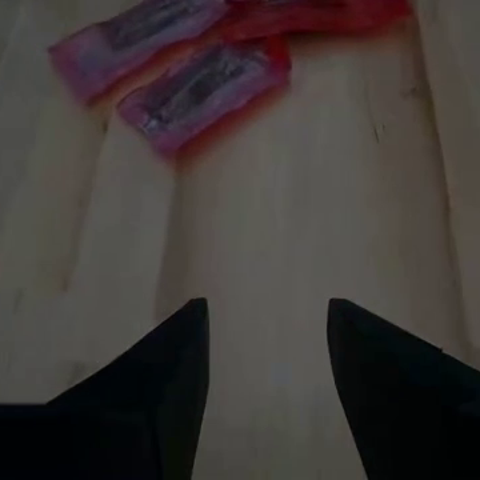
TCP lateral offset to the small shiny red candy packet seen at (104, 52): left: 9 centimeters
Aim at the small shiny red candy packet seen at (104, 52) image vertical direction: up
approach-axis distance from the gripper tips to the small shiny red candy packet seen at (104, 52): 21 centimeters
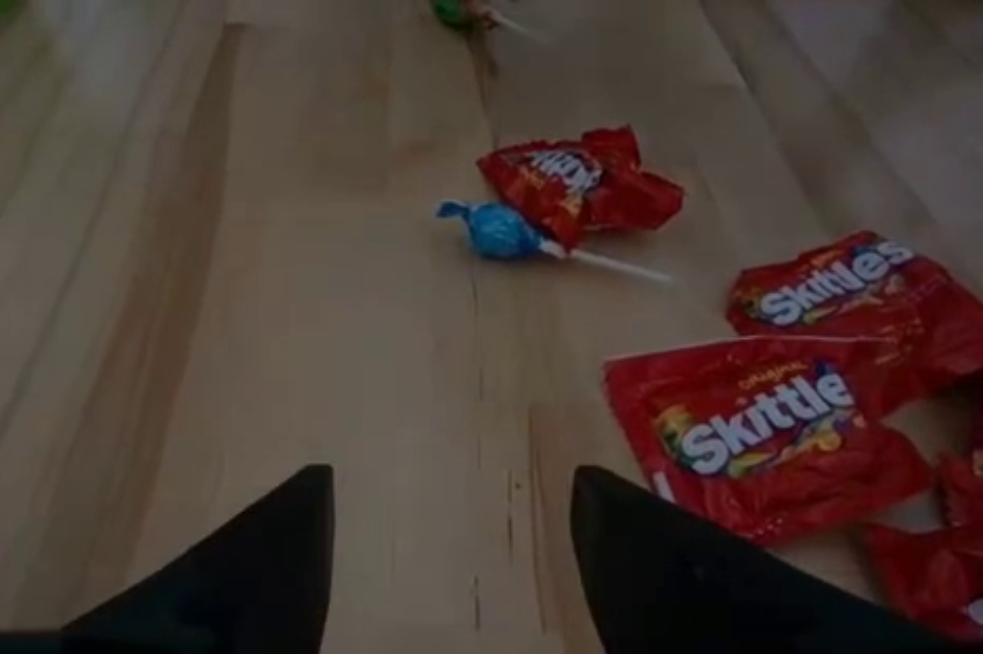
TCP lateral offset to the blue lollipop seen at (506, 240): right: 3 centimeters
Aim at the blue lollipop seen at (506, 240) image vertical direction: up
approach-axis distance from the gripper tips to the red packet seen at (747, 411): 9 centimeters
